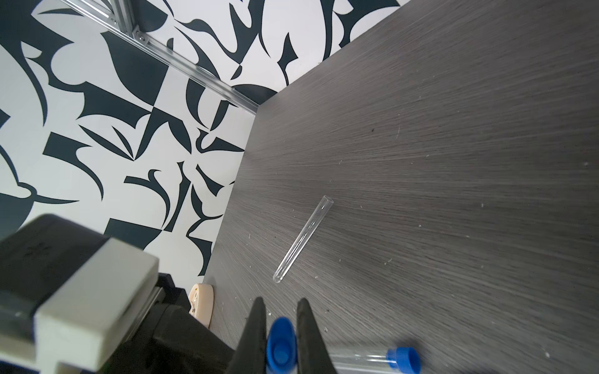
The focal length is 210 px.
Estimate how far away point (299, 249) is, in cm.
30.8
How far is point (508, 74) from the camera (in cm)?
16.6
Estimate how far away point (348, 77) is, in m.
0.35
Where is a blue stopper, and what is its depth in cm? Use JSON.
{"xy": [281, 346], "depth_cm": 6.9}
